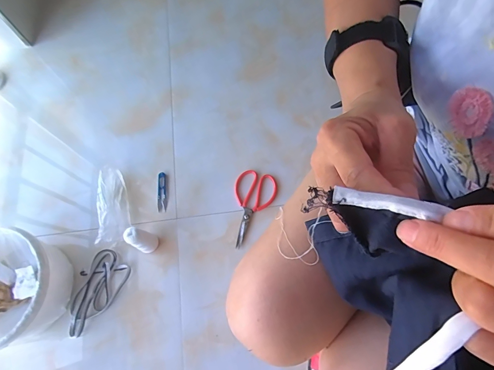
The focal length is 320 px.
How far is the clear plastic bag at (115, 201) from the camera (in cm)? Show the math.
Endpoints: (115, 168), (112, 246)
True size ≈ 18.7 cm
Size in pixels = √((115 − 112)² + (246 − 168)²) = 78 px
Depth = focal length × true size ÷ size in pixels = 320 × 18.7 ÷ 78 = 76.7 cm
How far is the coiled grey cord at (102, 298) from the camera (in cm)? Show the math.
Endpoints: (118, 257), (68, 332)
True size ≈ 20.1 cm
Size in pixels = √((118 − 68)² + (332 − 257)²) = 90 px
Depth = focal length × true size ÷ size in pixels = 320 × 20.1 ÷ 90 = 71.5 cm
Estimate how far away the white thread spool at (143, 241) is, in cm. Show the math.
Endpoints: (123, 233), (157, 247)
True size ≈ 8.1 cm
Size in pixels = √((157 − 123)² + (247 − 233)²) = 37 px
Depth = focal length × true size ÷ size in pixels = 320 × 8.1 ÷ 37 = 70.1 cm
